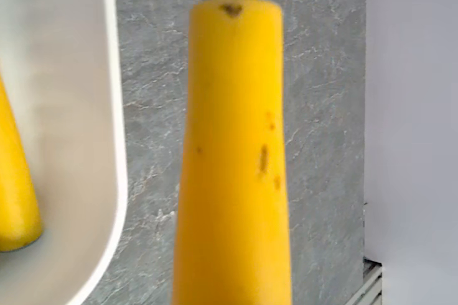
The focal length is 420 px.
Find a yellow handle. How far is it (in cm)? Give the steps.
Location: (231, 279)
Endpoints: (175, 244), (288, 244)
Apparent size = 288 - 175 = 113 px
Actual size ≈ 1.9 cm
Distance = focal length · actual size / apparent size = 420 · 1.9 / 113 = 7.1 cm
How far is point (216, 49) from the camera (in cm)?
7.1
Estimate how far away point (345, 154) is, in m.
0.594
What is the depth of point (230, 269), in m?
0.067
